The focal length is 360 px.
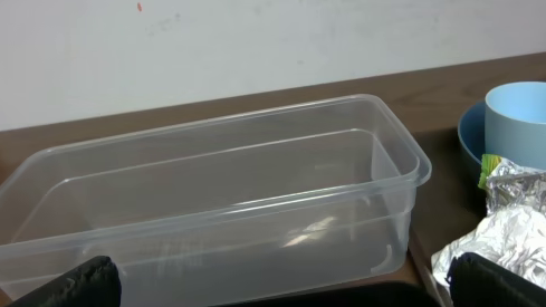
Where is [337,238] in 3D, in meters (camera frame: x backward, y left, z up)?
(-0.244, -0.044, -0.057)

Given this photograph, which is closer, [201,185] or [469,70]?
[201,185]

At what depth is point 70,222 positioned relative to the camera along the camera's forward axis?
339 mm

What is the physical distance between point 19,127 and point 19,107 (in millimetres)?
39

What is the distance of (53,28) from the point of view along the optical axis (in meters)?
0.548

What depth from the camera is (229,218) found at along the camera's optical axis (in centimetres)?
21.8

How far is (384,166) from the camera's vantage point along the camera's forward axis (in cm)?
29.1

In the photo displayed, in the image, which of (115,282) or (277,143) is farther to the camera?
(277,143)

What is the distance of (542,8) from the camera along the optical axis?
0.534 metres

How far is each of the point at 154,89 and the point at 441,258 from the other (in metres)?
0.500

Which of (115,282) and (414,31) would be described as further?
(414,31)

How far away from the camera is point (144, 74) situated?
0.586m

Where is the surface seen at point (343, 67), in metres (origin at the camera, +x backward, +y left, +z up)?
(-0.583, -0.114, 0.139)

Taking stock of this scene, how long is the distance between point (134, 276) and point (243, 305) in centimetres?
7.6

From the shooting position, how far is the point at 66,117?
2.054 ft

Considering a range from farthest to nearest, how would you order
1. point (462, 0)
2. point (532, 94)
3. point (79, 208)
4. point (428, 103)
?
point (462, 0) → point (428, 103) → point (79, 208) → point (532, 94)

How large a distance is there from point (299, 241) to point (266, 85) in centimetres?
39.7

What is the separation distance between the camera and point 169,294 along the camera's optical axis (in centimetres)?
25.7

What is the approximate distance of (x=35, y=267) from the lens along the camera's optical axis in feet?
0.730

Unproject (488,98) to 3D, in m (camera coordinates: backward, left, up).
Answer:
(-0.304, -0.185, 0.047)

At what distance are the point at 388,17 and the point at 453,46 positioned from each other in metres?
0.121

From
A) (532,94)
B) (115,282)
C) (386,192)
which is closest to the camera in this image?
(115,282)

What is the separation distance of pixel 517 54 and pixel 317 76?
32.6cm
